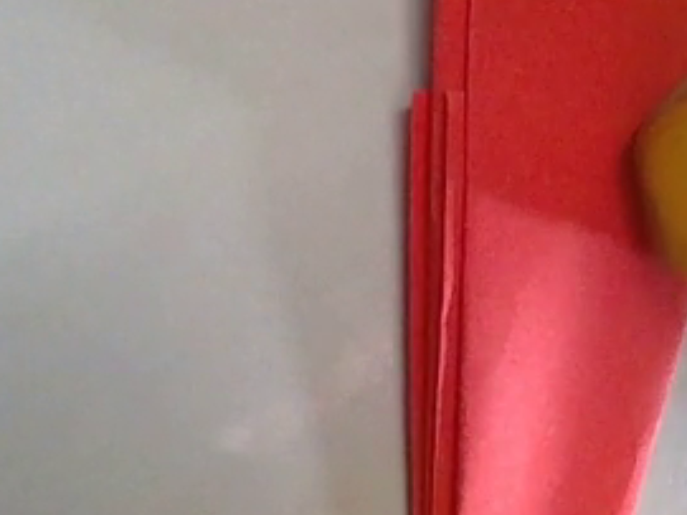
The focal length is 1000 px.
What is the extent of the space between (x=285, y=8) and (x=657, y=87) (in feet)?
0.13

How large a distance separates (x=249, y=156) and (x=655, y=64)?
0.04m

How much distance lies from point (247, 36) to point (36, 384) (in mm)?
27

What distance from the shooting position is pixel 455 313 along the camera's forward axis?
82 millimetres

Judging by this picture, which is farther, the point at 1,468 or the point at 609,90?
the point at 609,90

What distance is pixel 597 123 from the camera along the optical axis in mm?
88

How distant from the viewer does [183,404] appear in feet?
0.24

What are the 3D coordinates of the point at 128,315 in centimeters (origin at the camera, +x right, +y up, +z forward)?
(-1.4, -0.4, 7.0)

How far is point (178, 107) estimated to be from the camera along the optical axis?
0.231 ft

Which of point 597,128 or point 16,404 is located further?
point 597,128

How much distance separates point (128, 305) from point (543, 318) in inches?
1.43

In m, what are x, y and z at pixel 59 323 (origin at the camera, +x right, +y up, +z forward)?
(-0.018, -0.004, 0.068)

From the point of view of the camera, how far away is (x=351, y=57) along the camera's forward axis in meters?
0.08

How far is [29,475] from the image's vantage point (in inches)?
2.66

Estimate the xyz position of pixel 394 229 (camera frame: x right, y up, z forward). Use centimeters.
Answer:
(0.4, 0.2, 8.0)

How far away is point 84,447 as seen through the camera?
0.07 metres

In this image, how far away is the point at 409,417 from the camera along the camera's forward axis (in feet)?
0.27

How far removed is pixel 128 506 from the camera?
2.81 inches

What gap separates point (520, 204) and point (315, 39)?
0.02m
